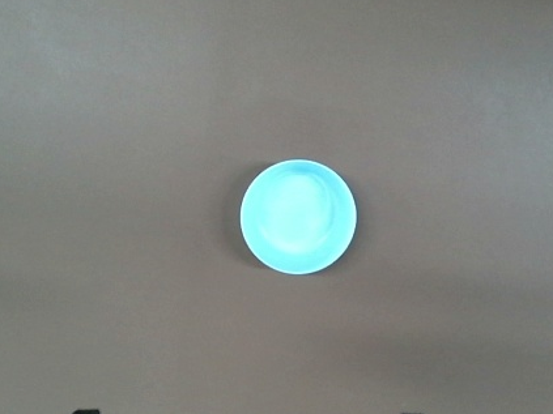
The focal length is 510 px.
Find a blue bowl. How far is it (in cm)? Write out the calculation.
Pixel: (298, 205)
Opposite edges: (241, 216), (356, 216)
Apparent size = 356 - 241 = 115 px
Actual size ≈ 12.0 cm
Depth = focal length · actual size / apparent size = 510 · 12.0 / 115 = 53.2 cm
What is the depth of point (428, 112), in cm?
55.0
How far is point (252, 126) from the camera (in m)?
0.547
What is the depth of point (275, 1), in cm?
52.3
